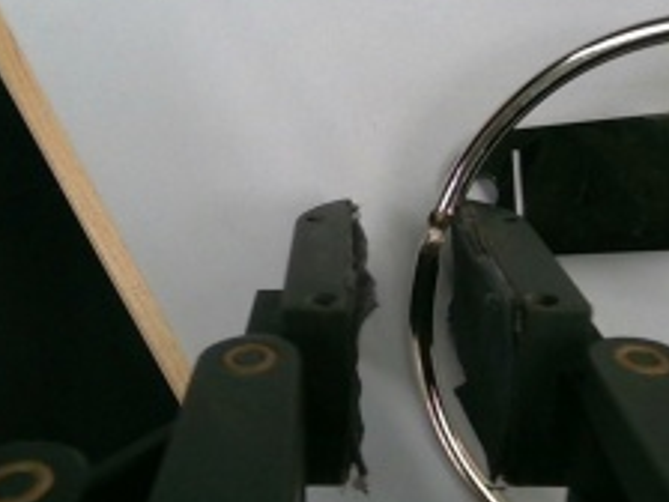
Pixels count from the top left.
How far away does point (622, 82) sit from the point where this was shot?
About 112 mm
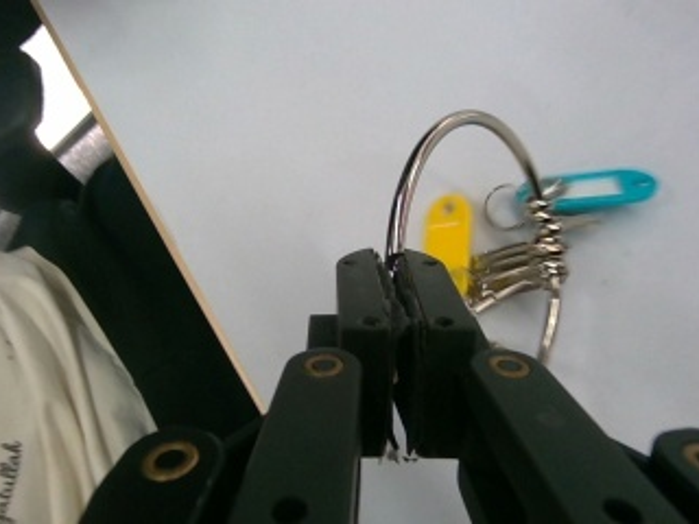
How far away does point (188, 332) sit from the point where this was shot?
About 328 mm
